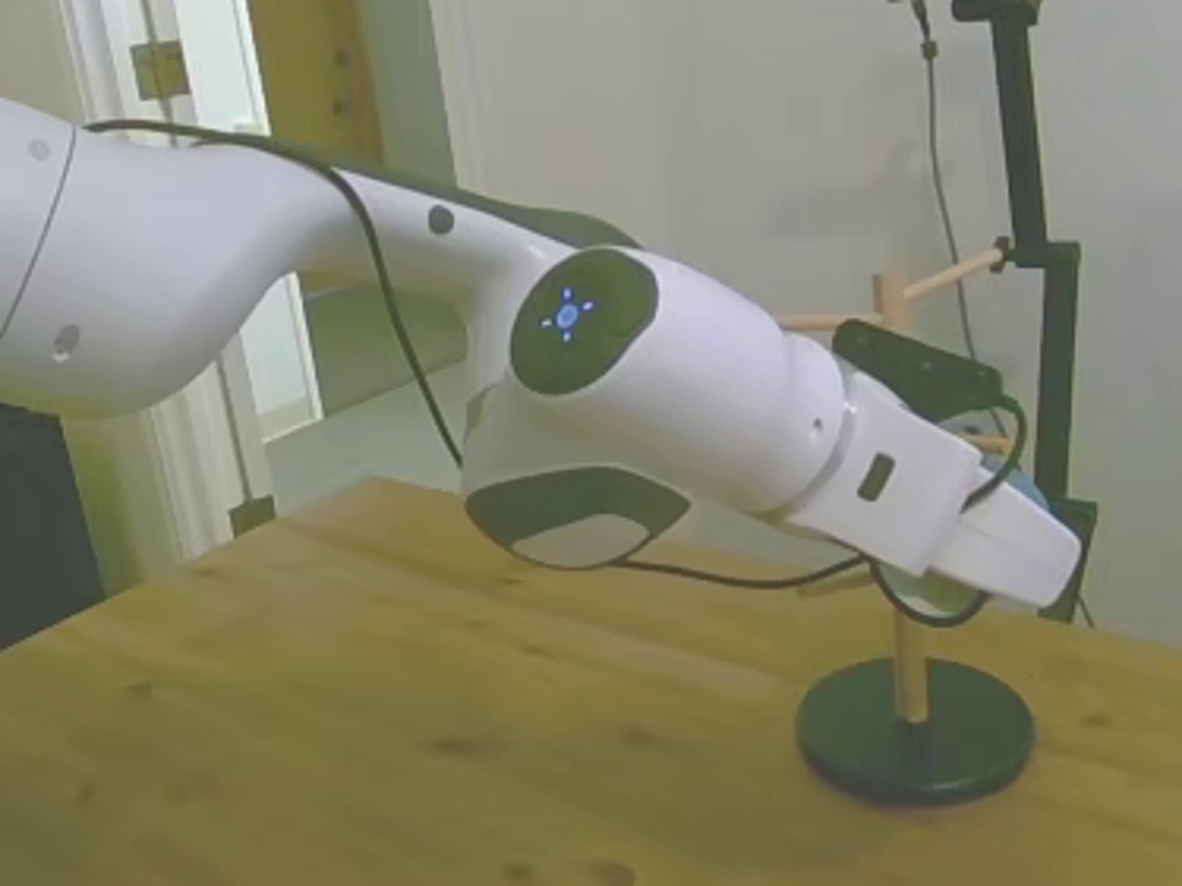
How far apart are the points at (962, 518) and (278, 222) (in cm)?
31.7
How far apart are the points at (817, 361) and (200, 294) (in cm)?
27.1
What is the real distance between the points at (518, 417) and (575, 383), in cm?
4.4
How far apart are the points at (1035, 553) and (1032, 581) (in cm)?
1.4
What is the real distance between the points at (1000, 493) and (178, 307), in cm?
34.9
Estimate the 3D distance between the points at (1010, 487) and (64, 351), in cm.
38.5
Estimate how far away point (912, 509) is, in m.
0.52
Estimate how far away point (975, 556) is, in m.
0.53
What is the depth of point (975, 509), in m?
0.53
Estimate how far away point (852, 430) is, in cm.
54.3
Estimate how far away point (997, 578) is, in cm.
53.4
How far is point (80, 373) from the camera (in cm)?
40.2
